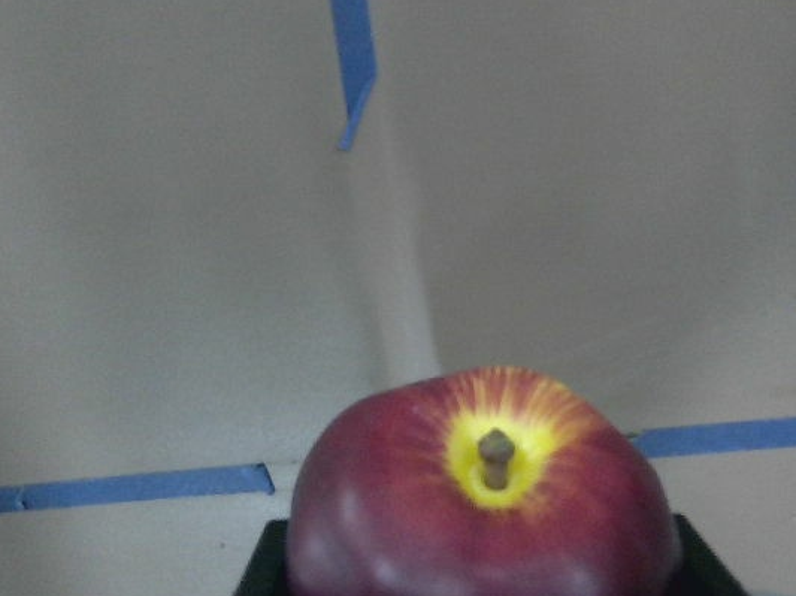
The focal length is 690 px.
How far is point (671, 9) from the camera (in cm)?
17.3
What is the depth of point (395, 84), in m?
0.18
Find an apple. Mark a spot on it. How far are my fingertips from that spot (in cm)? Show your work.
Where the fingertips would meet: pixel (472, 546), depth ≈ 16.0 cm
Apple: pixel (475, 514), depth ≈ 11.8 cm
Ahead = object depth - fingertip depth = 11.8 - 16.0 = -4.2 cm
Right of the fingertips ≈ -0.3 cm
Down from the fingertips ≈ -2.1 cm
Total distance = sqrt(ahead^2 + right^2 + down^2) = sqrt((-4.2)^2 + (-0.3)^2 + (-2.1)^2) = 4.7 cm
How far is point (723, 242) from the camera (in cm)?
18.9
